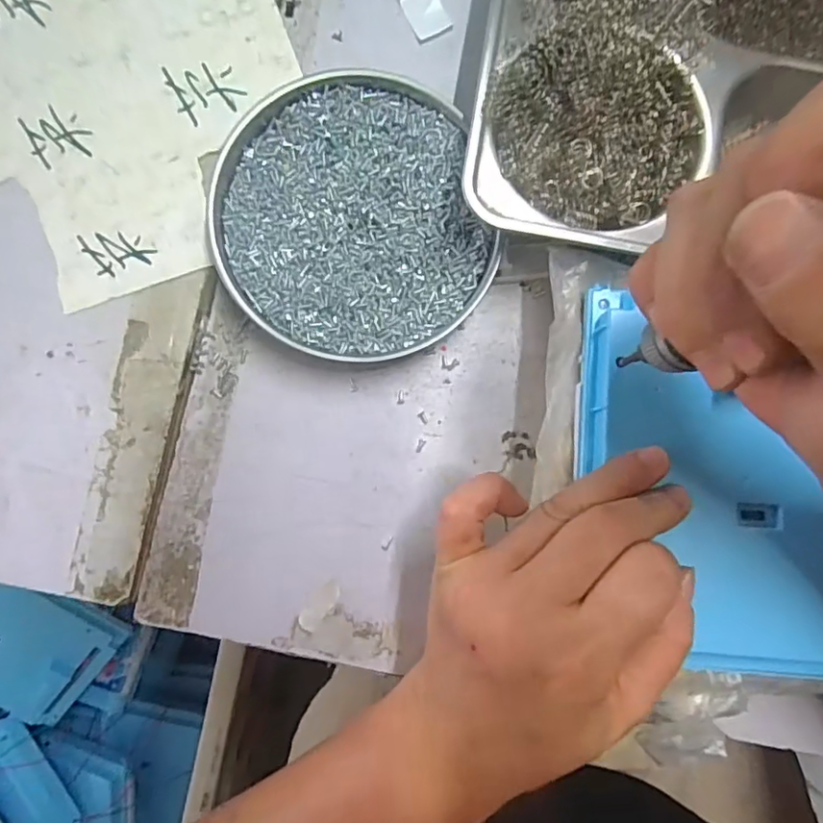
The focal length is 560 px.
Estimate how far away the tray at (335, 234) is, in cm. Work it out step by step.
Endpoints: (206, 232), (500, 232)
Real size: about 14.5 cm
Apparent size = 500 - 206 = 294 px
Depth = focal length * real size / apparent size = 560 * 14.5 / 294 = 27.6 cm
